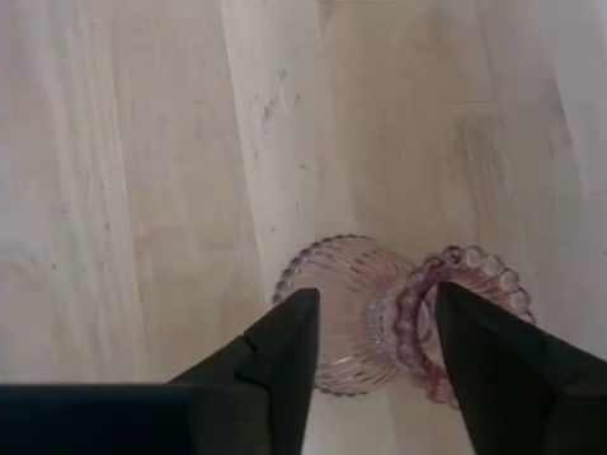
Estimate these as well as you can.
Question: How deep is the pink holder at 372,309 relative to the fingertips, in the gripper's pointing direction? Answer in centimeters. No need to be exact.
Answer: About 5 cm along the axis.

